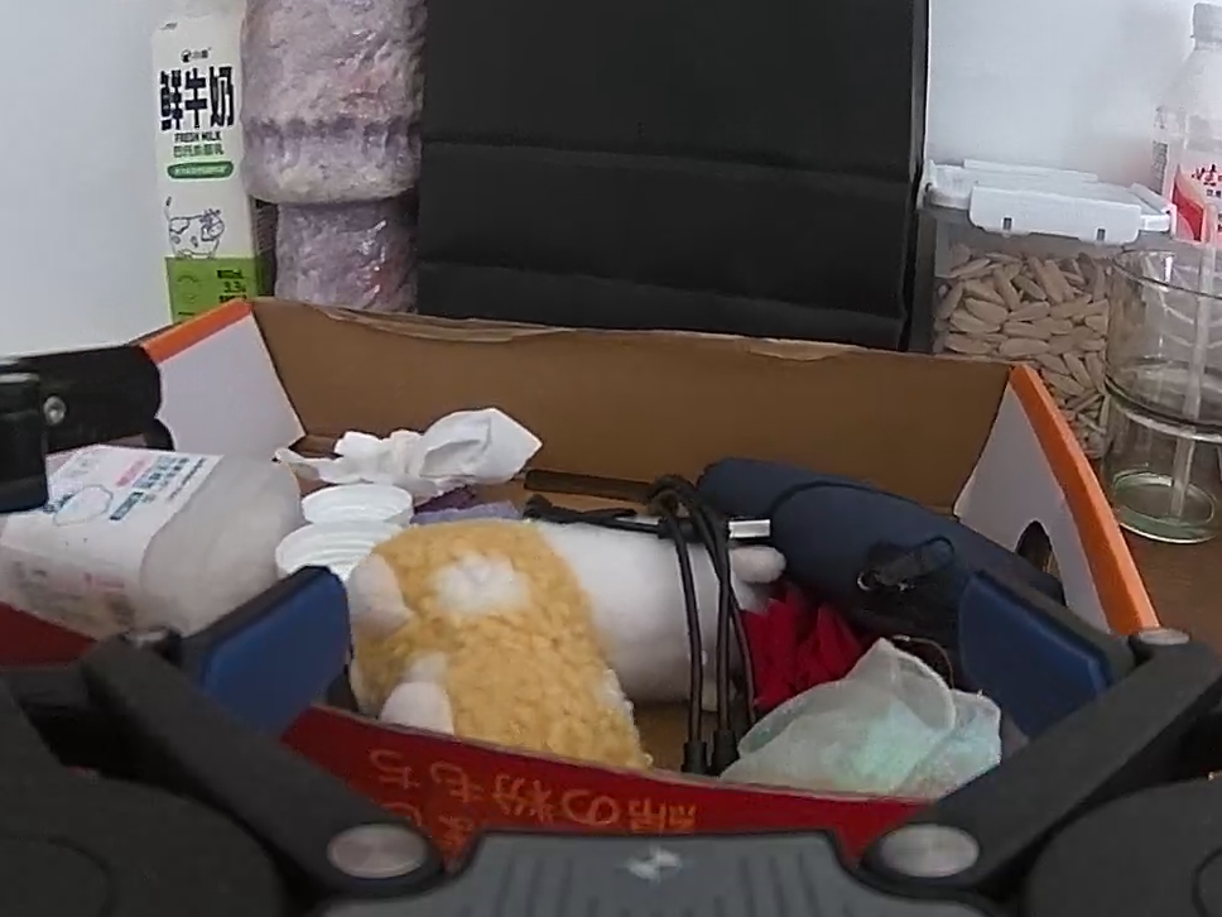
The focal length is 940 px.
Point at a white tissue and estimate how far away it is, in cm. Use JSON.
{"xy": [475, 447], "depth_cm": 35.3}
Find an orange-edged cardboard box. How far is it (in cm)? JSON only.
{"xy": [972, 436], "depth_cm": 34.9}
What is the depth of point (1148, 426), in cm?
35.0
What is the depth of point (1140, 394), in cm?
34.8
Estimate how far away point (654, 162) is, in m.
0.449
